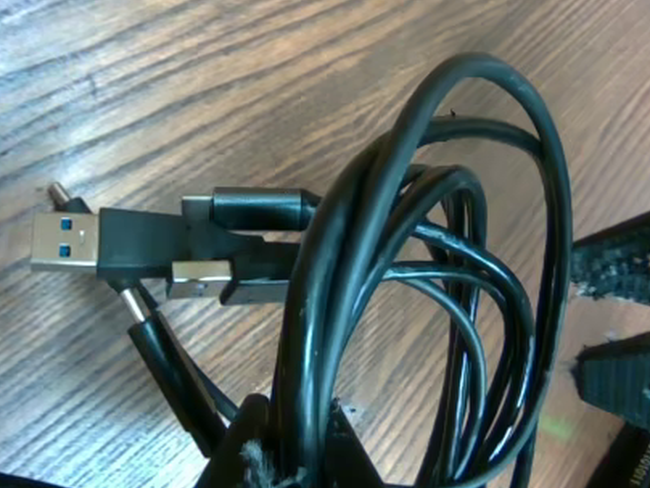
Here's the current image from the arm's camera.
estimated depth of the point at (497,205)	25.7 cm
estimated depth of the point at (378,28)	19.9 cm
estimated depth of the point at (240,52)	16.5 cm
estimated depth of the point at (581,438)	33.5 cm
estimated depth of the point at (219,58)	16.0 cm
estimated depth of the point at (246,144)	16.9 cm
sensor-to-point at (473,479) distance	14.3 cm
the point at (473,479) to the point at (378,28) straight line	15.7 cm
